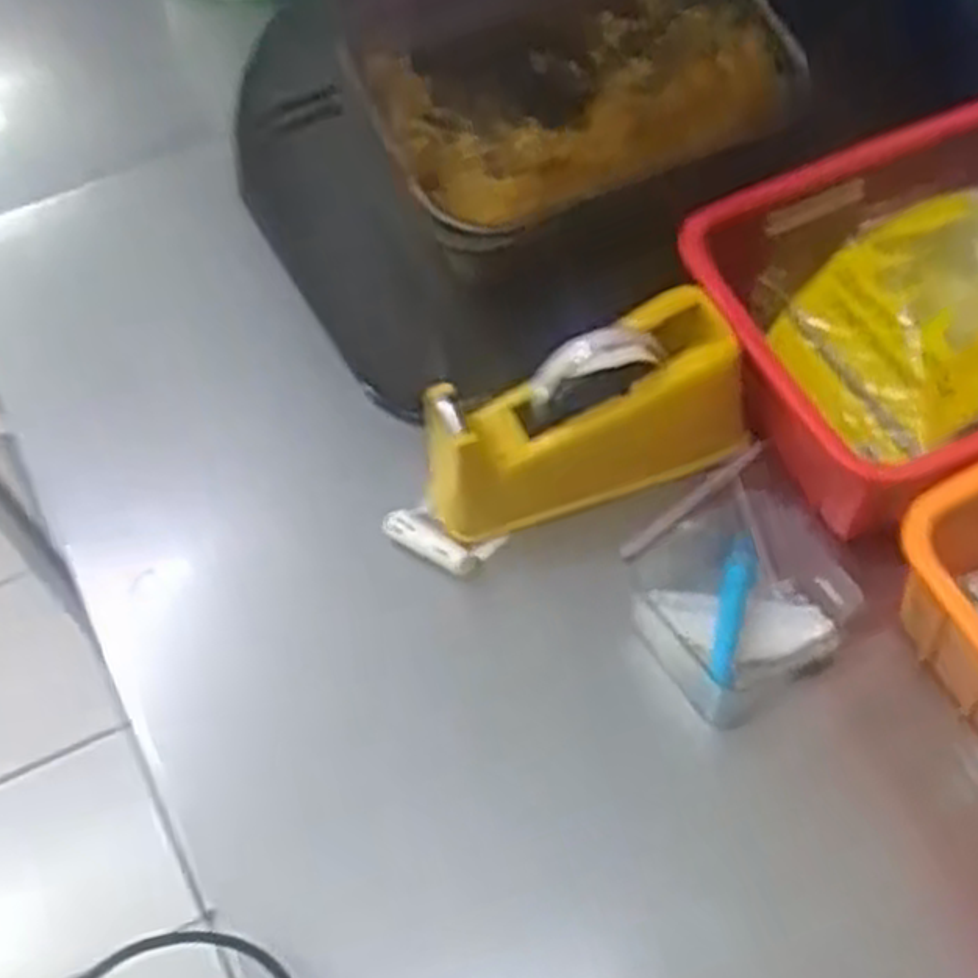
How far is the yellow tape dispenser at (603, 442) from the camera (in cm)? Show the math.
Opposite edges: (426, 486), (740, 359)
Actual size ≈ 20.4 cm
Apparent size = √((740 − 426)² + (486 − 359)²) = 339 px
Focal length ≈ 1160 px
Distance = focal length × actual size ÷ apparent size = 1160 × 20.4 ÷ 339 = 69.8 cm
